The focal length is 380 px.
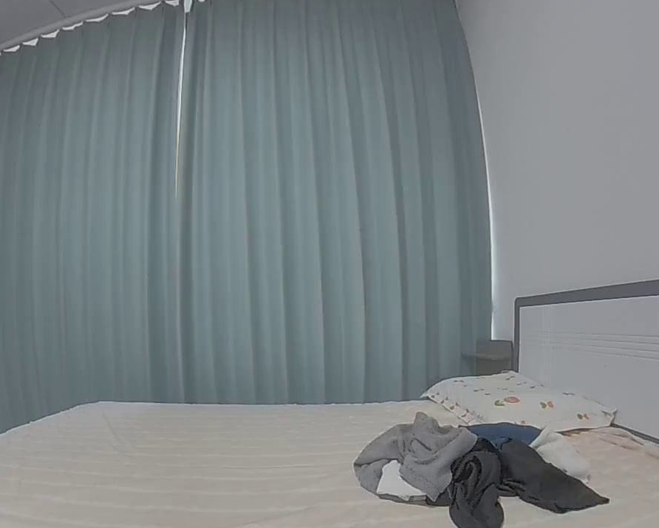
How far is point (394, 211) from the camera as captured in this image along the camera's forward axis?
2.071 meters

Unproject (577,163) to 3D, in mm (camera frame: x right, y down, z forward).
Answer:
(910, -406, 1328)

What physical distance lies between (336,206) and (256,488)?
62.32 inches

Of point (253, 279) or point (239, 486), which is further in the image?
point (253, 279)

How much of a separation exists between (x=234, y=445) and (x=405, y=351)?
1201mm

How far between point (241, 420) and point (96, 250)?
138.3cm

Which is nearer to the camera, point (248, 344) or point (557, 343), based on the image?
point (557, 343)

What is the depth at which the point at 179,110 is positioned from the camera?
2.119m

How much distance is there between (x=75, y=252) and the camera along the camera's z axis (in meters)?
1.965

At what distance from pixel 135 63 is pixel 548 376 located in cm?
277.5

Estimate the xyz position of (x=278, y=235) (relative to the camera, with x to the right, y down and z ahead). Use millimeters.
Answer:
(-264, -152, 2019)

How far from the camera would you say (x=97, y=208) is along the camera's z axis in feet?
6.608

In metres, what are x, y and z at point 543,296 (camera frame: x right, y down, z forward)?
(0.878, 0.100, 1.490)

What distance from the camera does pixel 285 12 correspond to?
225.8 cm

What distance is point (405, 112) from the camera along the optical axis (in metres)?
2.175

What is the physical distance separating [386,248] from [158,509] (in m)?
1.682

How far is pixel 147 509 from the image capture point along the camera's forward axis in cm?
55.0

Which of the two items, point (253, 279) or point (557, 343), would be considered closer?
point (557, 343)

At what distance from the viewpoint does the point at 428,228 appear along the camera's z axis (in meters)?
2.078

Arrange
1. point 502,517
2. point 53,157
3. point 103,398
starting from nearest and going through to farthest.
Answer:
1. point 502,517
2. point 103,398
3. point 53,157

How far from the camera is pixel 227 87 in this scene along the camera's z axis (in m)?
2.153

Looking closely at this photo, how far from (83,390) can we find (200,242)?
109.0 centimetres

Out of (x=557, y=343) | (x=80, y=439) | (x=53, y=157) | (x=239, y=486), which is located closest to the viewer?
(x=239, y=486)
